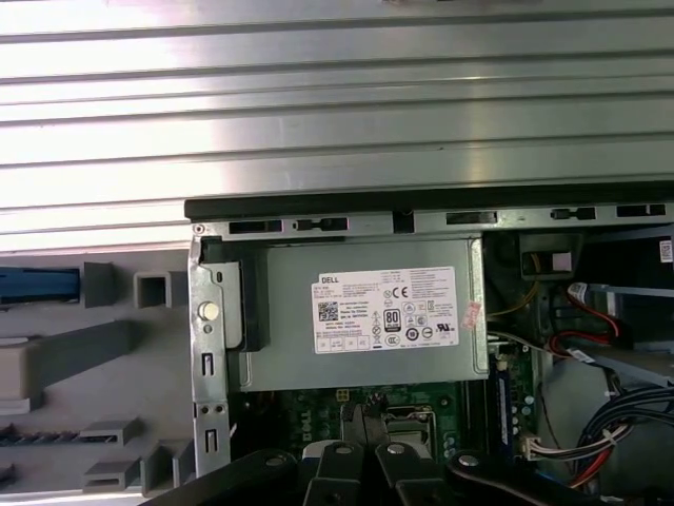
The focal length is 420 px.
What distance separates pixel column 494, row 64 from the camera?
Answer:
About 38.9 centimeters
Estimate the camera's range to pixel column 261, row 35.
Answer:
About 38.5 centimeters
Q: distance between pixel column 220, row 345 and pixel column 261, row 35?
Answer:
About 30.7 centimeters
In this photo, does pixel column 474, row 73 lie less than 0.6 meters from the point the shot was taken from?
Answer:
Yes
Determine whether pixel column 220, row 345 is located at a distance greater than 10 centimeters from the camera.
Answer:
Yes
